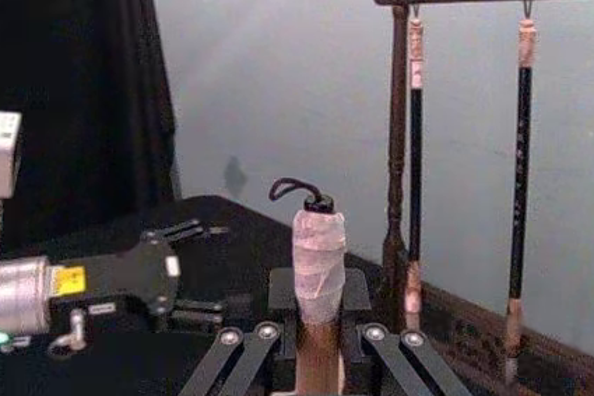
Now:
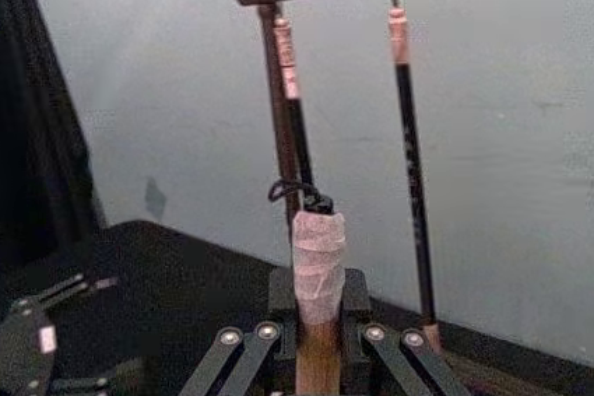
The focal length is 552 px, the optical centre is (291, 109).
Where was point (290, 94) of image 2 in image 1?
[414, 84]
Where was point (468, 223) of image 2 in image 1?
[545, 231]
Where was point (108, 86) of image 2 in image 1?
[207, 69]
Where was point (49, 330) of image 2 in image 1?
[173, 259]
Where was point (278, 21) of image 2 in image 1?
[413, 21]
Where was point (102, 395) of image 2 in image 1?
[218, 318]
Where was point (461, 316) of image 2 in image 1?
[526, 319]
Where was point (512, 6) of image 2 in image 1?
out of view
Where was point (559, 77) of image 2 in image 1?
out of view
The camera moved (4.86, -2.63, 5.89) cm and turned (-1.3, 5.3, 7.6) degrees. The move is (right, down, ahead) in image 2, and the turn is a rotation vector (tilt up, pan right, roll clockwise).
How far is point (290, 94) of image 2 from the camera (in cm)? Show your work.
Match in image 1: (414, 84)
Lens distortion: small
Without the rotation = (414, 84) rotated by (1.3, -5.3, -7.6) degrees = (357, 59)
Shift in x = 357 − 290 = 67 px
Pixels from centre = 357 − 291 = 66 px
Depth = (focal length × move right − pixels from centre × move ahead) / shift = (552 × 4.86 − 66 × 5.89) / 67 = (2682.72 − 388.74) / 67 = 2293.98 / 67 = 34.2 cm
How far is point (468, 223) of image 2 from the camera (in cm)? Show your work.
Match in image 1: (545, 231)
Lens distortion: small
Without the rotation = (545, 231) rotated by (1.3, -5.3, -7.6) degrees = (497, 184)
Shift in y = 184 − 223 = -39 px
Pixels from centre = 184 − 109 = 75 px
Depth = (focal length × move down − pixels from centre × move ahead) / shift = (552 × (-2.63) − 75 × 5.89) / (-39) = (-1451.76 − 441.75) / (-39) = -1893.51 / (-39) = 48.6 cm
